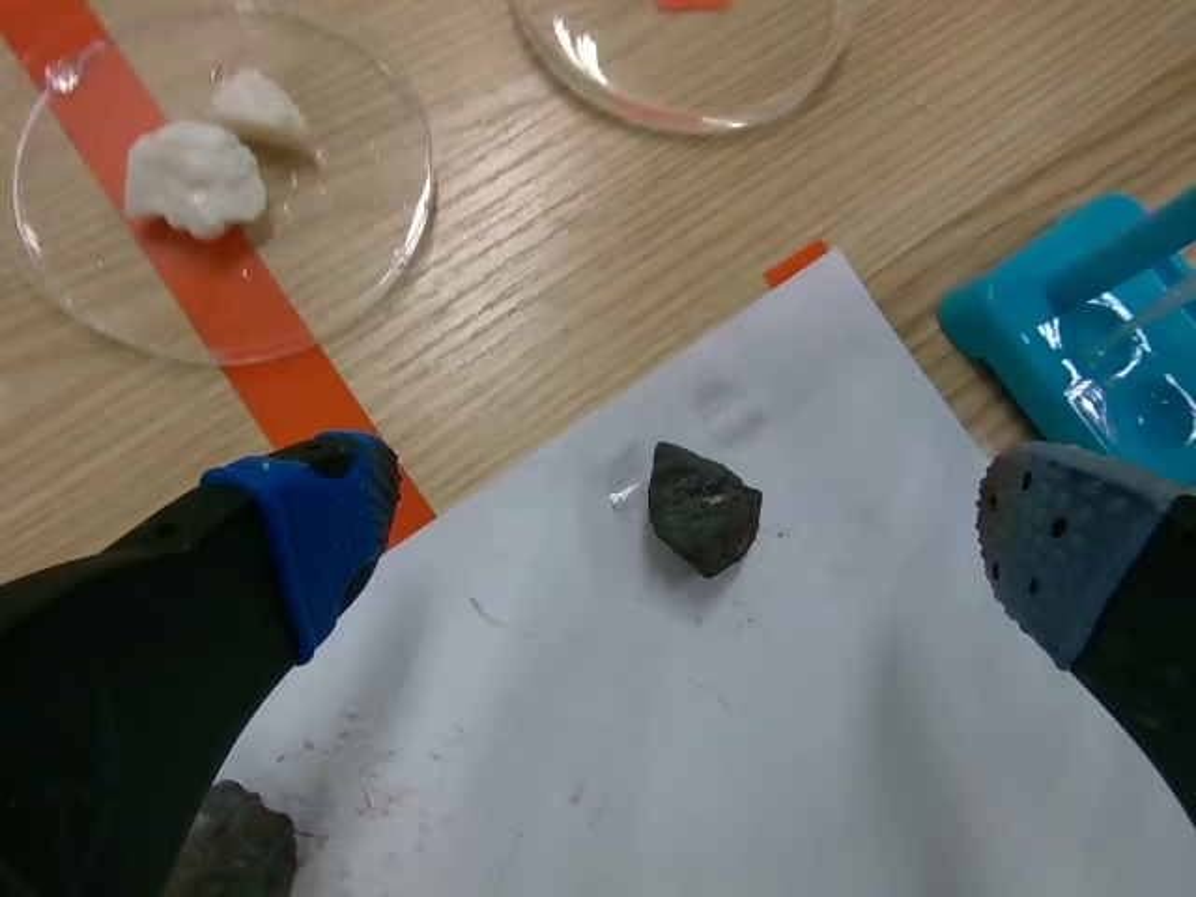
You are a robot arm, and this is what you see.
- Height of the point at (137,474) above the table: 0 cm
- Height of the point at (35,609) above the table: 10 cm
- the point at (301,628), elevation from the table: 6 cm
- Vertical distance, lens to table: 16 cm
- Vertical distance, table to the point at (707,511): 2 cm
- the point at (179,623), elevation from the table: 8 cm
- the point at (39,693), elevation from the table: 9 cm
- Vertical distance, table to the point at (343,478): 6 cm
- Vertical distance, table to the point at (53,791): 9 cm
